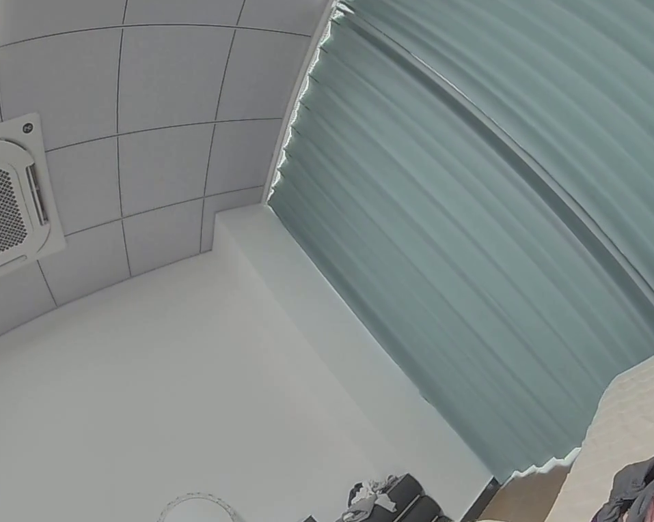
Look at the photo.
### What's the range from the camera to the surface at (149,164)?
~225 cm

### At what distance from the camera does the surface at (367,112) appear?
~208 cm

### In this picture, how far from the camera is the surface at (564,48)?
~117 cm

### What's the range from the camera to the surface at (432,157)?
~179 cm

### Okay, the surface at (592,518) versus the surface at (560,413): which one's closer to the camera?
The surface at (592,518)

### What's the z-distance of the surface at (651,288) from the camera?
~103 cm

